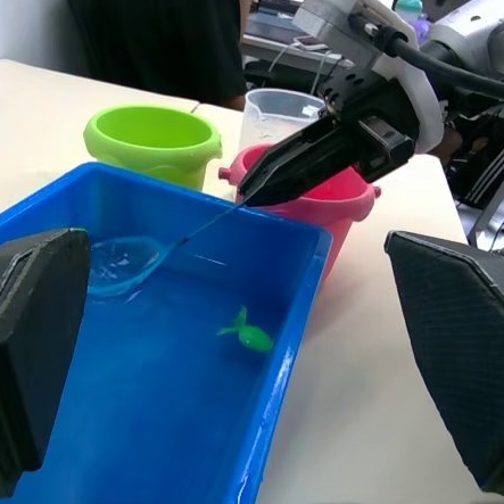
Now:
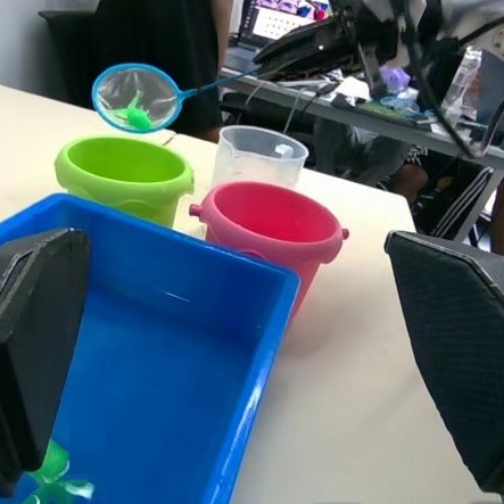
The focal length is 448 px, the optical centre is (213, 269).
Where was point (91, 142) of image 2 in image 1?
[119, 112]
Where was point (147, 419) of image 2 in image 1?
[185, 376]
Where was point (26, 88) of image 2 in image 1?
[49, 66]
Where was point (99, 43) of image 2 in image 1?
[119, 16]
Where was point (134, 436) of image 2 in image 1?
[174, 392]
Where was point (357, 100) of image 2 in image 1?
hidden
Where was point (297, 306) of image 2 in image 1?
[330, 267]
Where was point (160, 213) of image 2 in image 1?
[190, 176]
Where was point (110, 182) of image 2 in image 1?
[139, 149]
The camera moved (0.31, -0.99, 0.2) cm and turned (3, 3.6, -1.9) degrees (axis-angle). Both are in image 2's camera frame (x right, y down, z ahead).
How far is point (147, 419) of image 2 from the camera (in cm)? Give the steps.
In image 1: (185, 376)
Lens distortion: small
With the camera's turn undone = (185, 376) rotated by (-3, -3.6, 1.9) degrees = (152, 400)
Disparity in y = 400 − 419 = -19 px
Pixels from centre = 400 − 269 = 131 px
Depth = (focal length × move down − pixels from centre × move ahead) ÷ disparity = (448 × (-0.99) − 131 × 0.2) ÷ (-19) = (-443.52 − 26.2) ÷ (-19) = -469.72 ÷ (-19) = 24.7 cm
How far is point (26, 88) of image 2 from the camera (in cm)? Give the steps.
In image 1: (49, 66)
Lens distortion: small
With the camera's turn undone = (49, 66) rotated by (-3, -3.6, 1.9) degrees = (27, 83)
Disparity in y = 83 − 88 = -5 px, too small to triangulate
Depth ≈ 89.3 cm
